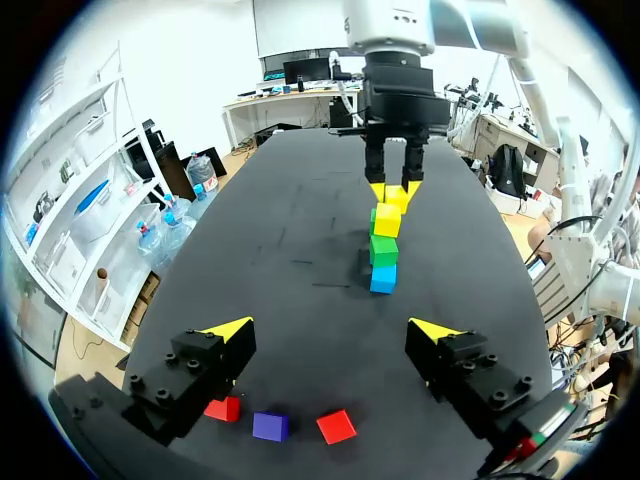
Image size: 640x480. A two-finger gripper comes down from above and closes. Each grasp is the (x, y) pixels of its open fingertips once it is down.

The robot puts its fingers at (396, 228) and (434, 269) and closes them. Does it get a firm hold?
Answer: No

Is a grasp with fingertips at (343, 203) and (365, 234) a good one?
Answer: No

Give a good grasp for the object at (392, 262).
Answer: [[362, 237], [404, 241]]

